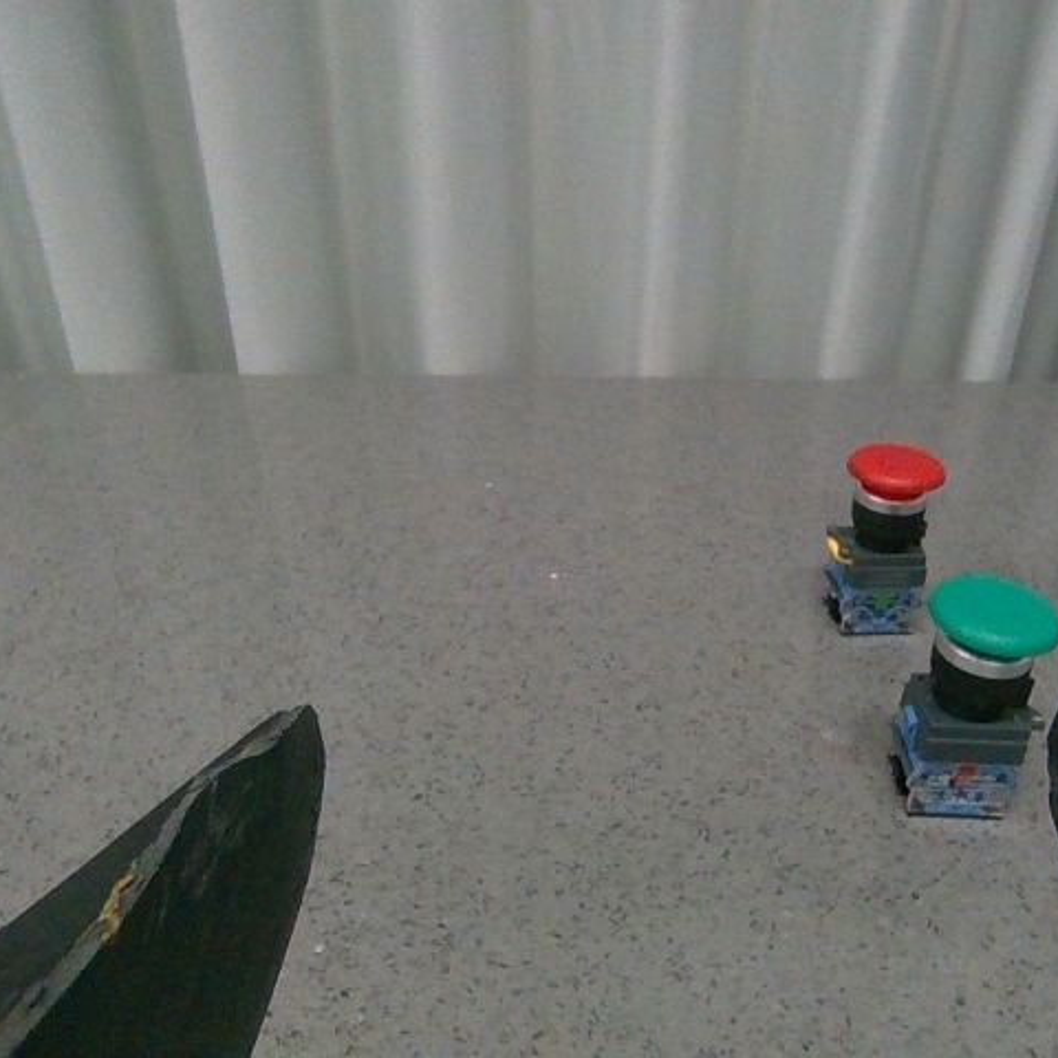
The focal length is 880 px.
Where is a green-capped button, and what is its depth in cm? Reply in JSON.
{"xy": [999, 618], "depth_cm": 26.1}
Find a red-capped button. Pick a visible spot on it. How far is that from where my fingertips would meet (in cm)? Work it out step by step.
Where the fingertips would meet: pixel (666, 727), depth ≈ 10.2 cm
Red-capped button: pixel (891, 472), depth ≈ 34.5 cm
Forward = object depth − fingertip depth = 34.5 − 10.2 = 24.3 cm
Right of the fingertips ≈ 10.9 cm
Down from the fingertips ≈ -4.9 cm
Straight-line distance = √(forward² + right² + down²) = √(24.3² + 10.9² + (-4.9)²) = 27.1 cm
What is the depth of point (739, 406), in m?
0.619
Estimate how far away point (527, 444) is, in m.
0.552
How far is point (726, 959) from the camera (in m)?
0.242
